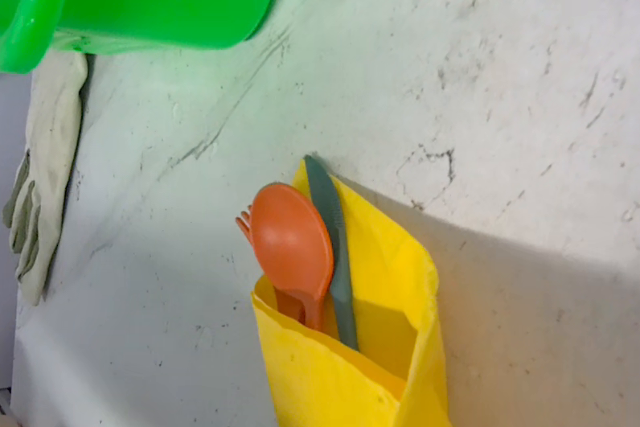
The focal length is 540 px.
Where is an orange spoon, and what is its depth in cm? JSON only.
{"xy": [281, 223], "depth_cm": 20.5}
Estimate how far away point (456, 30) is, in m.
0.175
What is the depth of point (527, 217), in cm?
15.6
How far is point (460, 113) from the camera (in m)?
0.173
